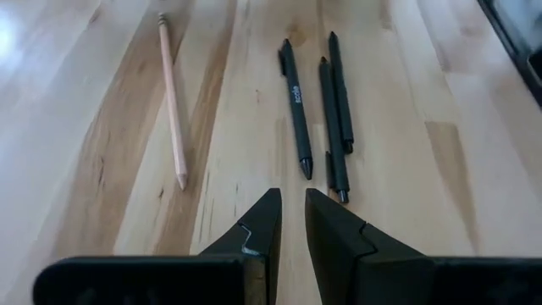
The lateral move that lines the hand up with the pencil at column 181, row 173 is 7 cm to the left.
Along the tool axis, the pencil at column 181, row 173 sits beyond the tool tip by 7 cm.
